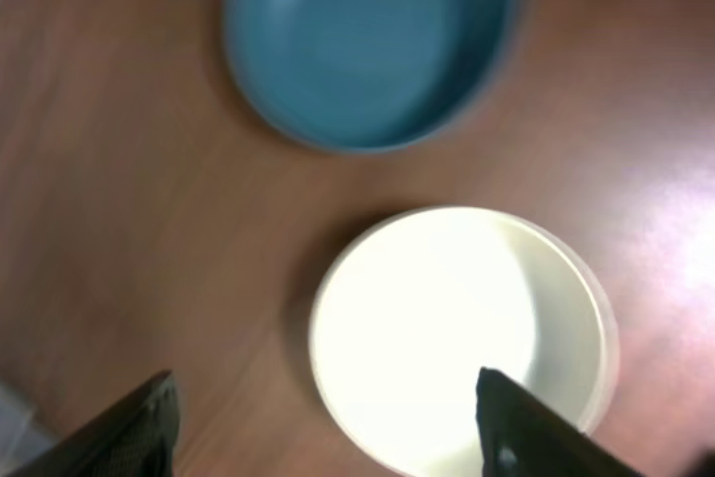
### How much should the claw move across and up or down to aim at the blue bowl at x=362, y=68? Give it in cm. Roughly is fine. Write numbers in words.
Three centimetres right, five centimetres up

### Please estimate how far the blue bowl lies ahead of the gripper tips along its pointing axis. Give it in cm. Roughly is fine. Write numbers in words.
Thirty centimetres

